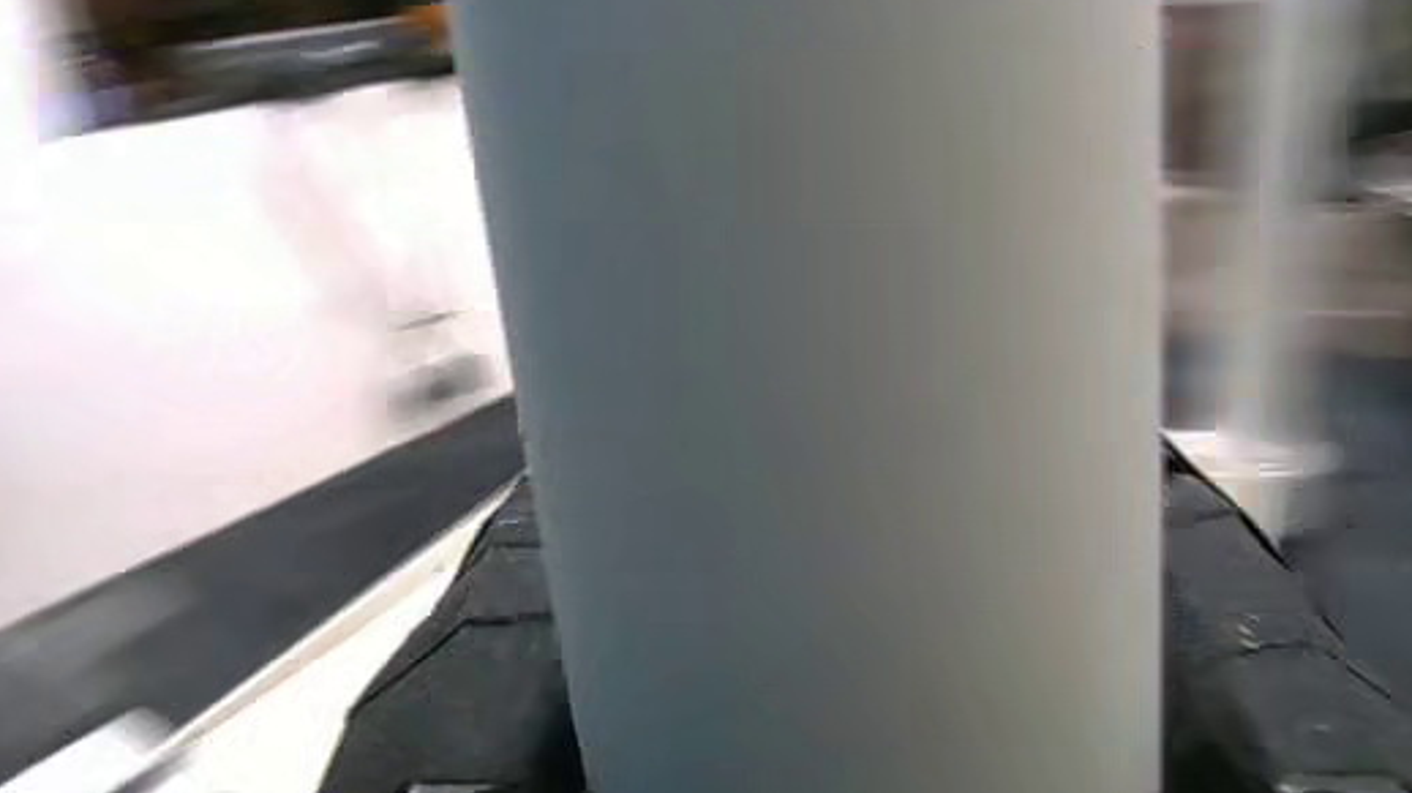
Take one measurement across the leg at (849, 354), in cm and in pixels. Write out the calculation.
Physical size ≈ 3.6 cm
Endpoints: (513, 354), (1157, 354)
Size in pixels = 1157 - 513 = 644 px
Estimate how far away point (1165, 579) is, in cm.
7.0
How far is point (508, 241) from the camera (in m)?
0.061
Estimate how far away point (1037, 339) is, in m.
0.058
